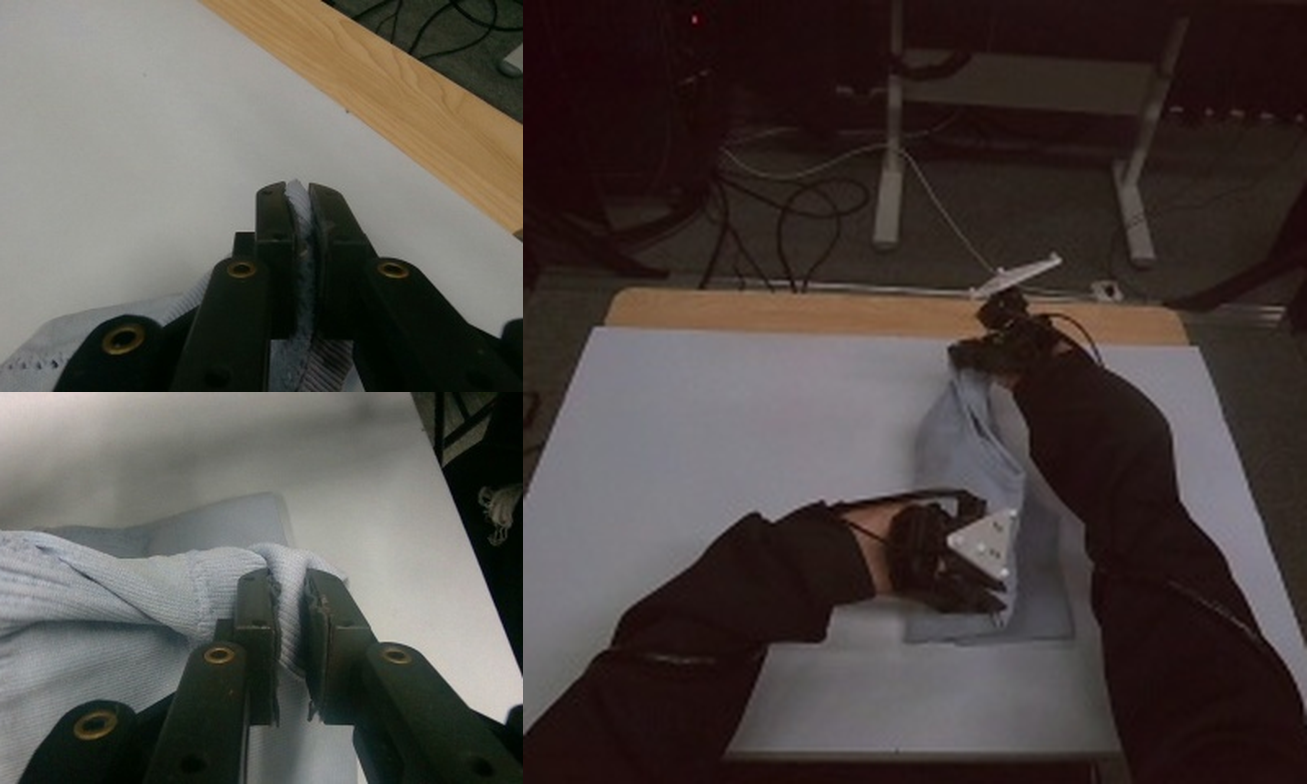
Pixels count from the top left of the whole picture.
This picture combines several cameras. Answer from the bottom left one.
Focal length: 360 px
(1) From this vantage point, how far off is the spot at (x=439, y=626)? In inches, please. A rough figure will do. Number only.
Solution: 7
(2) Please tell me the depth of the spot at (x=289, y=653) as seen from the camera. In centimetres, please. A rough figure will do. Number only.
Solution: 10
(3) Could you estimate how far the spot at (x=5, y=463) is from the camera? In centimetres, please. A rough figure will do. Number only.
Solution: 23
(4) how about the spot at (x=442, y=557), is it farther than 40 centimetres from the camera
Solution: No
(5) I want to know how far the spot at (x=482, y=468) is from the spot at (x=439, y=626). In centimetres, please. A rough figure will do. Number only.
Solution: 17
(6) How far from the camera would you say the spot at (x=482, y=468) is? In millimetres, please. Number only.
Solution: 273
